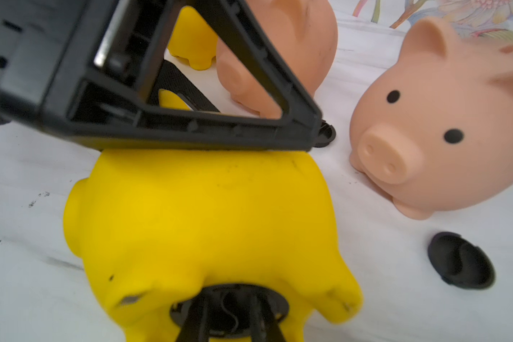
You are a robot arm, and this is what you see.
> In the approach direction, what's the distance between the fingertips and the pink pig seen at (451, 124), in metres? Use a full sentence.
For the fingertips to be even with the pink pig seen at (451, 124), the arm must advance 0.064 metres.
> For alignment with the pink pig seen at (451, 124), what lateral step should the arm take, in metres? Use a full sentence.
To line the gripper up with the pink pig seen at (451, 124), it needs to move 0.118 metres to the right.
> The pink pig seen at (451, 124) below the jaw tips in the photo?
No.
